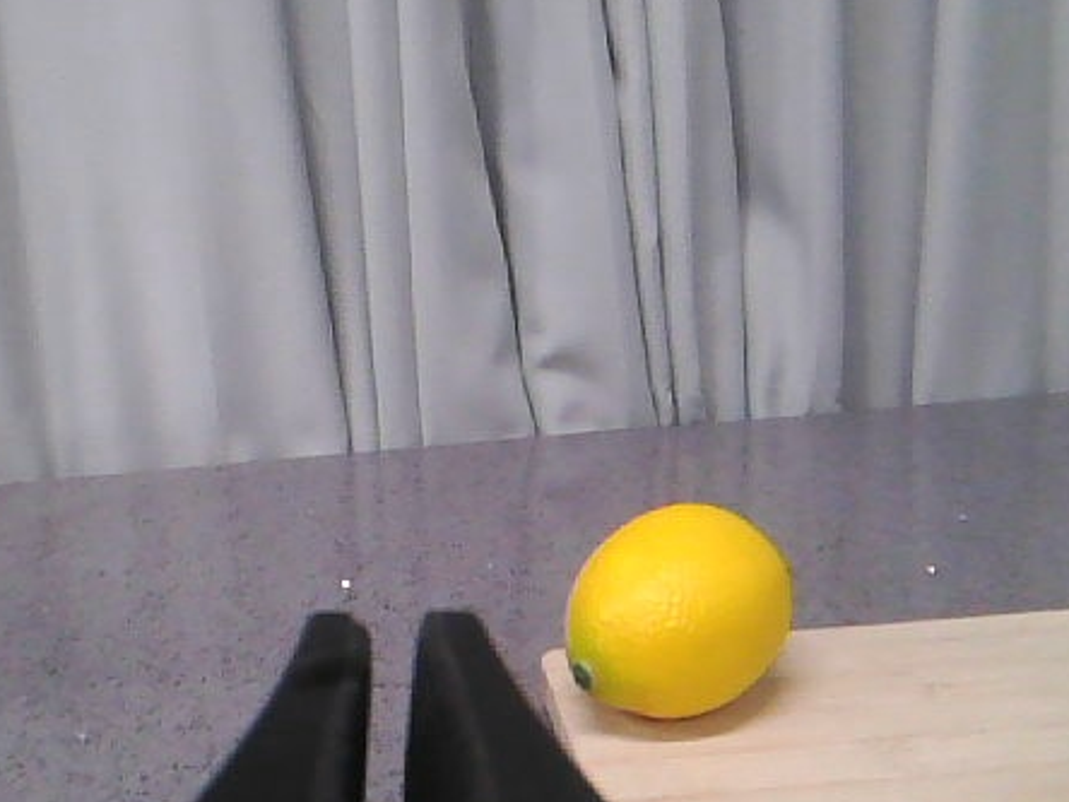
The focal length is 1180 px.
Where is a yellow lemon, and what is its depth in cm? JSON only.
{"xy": [684, 593], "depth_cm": 38.7}
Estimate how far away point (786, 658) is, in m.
0.446
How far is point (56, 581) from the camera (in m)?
0.603
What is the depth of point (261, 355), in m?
0.755
